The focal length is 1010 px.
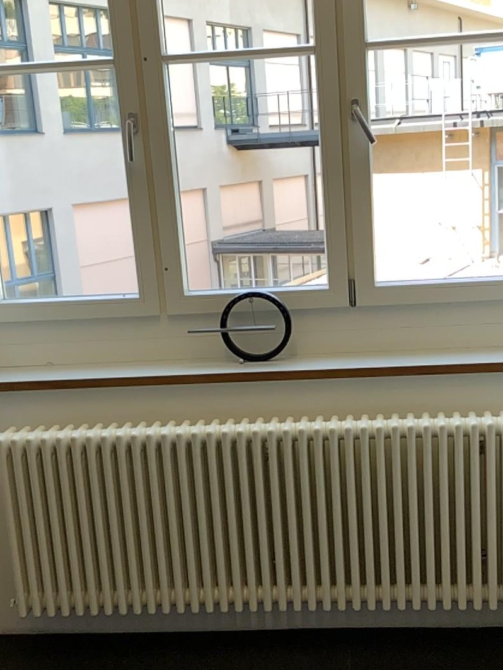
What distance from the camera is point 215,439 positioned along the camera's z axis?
9.85 feet

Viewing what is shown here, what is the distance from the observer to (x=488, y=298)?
124 inches

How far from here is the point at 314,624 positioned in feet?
10.5

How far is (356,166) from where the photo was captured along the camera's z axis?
3085 millimetres

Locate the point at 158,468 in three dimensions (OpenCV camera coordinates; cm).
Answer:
(-28, 40, 304)

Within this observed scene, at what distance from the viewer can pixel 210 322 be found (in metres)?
3.27

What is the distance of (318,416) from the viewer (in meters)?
3.09

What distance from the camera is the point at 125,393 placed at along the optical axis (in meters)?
3.20

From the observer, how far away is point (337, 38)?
3012mm

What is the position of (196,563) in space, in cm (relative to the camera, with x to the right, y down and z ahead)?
(-17, 71, 310)

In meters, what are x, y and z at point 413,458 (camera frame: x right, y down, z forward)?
(0.48, 0.37, 2.95)

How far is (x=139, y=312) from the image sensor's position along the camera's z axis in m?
3.31
